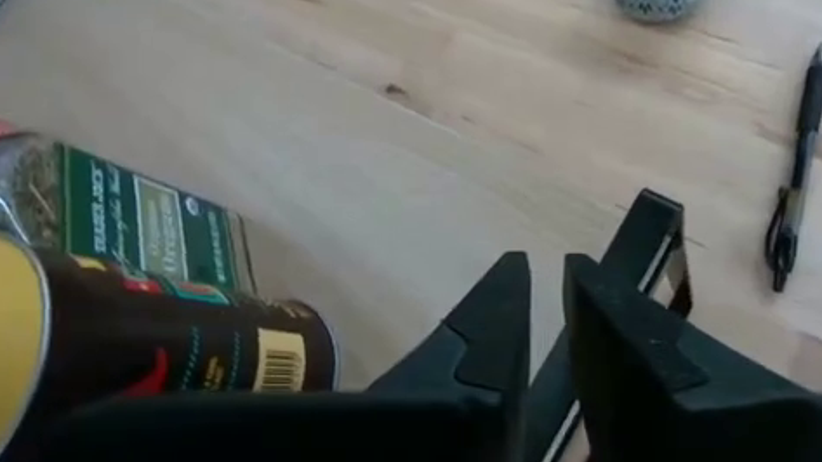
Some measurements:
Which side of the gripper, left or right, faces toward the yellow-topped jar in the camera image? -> left
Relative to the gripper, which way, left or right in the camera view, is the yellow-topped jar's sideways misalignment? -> left
